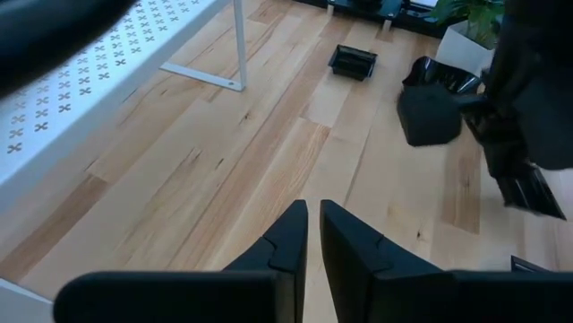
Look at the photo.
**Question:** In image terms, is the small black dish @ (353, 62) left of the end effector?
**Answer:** No

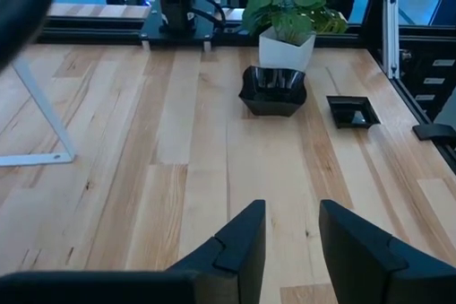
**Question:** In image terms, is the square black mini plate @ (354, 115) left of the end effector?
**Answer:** No

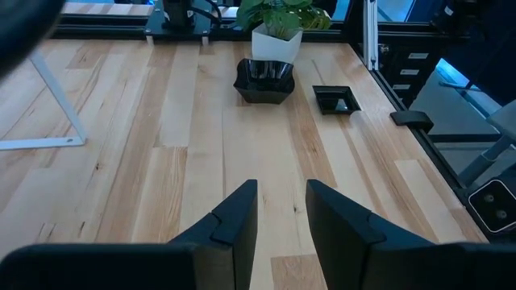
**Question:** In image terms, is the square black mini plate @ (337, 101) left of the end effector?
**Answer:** No

